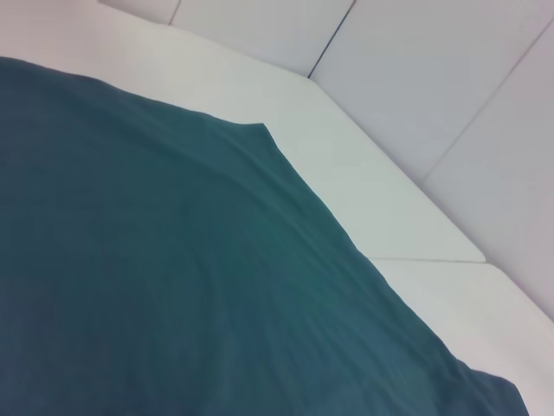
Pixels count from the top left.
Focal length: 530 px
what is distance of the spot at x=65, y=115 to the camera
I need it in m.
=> About 0.527m from the camera.
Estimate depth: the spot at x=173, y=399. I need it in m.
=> I'd estimate 0.337m.
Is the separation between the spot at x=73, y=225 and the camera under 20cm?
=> no
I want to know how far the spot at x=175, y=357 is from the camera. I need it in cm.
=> Its depth is about 36.4cm.
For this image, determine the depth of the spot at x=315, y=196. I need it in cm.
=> Its depth is about 68.6cm.
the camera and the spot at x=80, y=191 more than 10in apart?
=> yes
